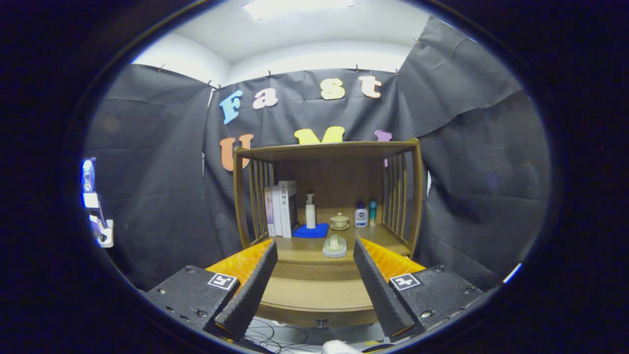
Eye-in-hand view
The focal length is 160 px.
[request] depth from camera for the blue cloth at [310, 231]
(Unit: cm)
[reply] About 64.0 cm.
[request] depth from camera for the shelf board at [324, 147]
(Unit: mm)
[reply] About 433 mm.
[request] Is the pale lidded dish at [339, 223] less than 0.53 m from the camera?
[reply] No.
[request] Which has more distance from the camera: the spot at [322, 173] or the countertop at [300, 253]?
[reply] The spot at [322, 173].
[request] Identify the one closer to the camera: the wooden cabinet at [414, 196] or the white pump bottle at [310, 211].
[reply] The wooden cabinet.
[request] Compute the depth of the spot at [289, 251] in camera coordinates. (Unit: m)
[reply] About 0.479 m.
